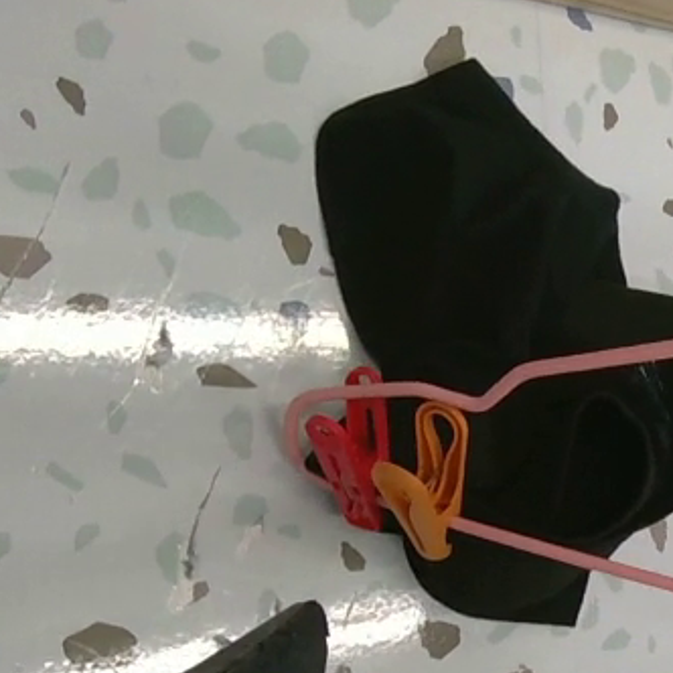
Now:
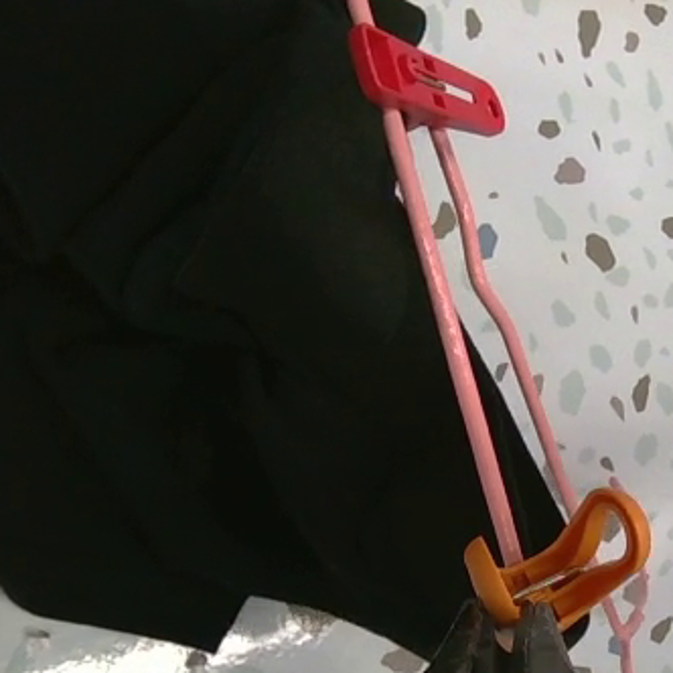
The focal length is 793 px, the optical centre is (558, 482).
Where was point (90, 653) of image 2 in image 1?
hidden
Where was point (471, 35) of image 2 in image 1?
[607, 127]
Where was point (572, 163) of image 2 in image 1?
out of view
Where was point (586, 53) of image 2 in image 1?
out of view
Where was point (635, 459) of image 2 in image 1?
out of view
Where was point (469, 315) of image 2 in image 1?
hidden
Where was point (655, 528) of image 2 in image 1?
out of view
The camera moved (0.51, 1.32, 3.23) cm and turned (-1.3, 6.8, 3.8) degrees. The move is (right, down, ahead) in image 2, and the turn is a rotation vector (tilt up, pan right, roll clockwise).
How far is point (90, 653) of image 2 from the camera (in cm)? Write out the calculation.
Match in image 1: hidden, so can't triangulate
Estimated depth: about 22.0 cm
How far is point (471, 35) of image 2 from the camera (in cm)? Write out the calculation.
Match in image 1: (607, 127)
Lens distortion: small
Corrected for the turn = (607, 127) rotated by (1.3, -6.8, -3.8) degrees = (488, 105)
Shift in y = 105 - 35 = 70 px
Pixels from centre = 105 - 482 = -377 px
Depth = (focal length * move down - pixels from centre * move ahead) / shift = (793 * 1.32 - (-377) * 3.23) / 70 = (1046.76 - (-1217.71)) / 70 = 2264.47 / 70 = 32.3 cm
